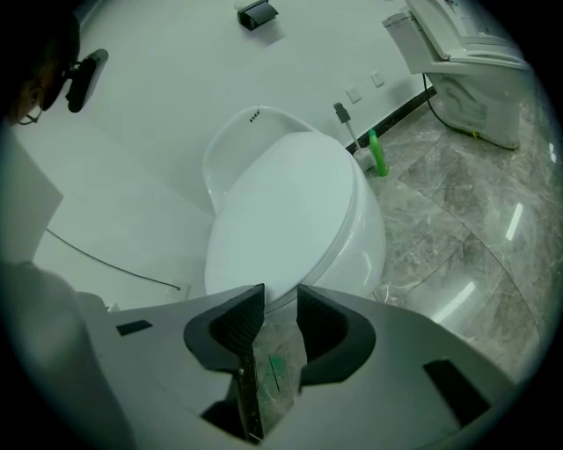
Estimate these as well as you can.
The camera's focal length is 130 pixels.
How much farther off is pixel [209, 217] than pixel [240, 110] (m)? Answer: 0.322 m farther.
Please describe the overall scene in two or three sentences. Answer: The scene is viewed through a wide, round lens above a pair of dark gripper jaws, which point towards a white toilet with its lid closed. A brush and a green bottle stand on the shiny grey floor near the white wall, and another white toilet fixture is visible in the upper right. A dark device is mounted on the wall, and part of a person's head appears at the upper left.
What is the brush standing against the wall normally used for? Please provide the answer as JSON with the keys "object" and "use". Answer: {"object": "toilet brush", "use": "scrubbing the inside of a toilet bowl"}
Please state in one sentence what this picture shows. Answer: The picture shows a gripper in front of a closed white toilet in a room with white walls and a shiny grey floor.
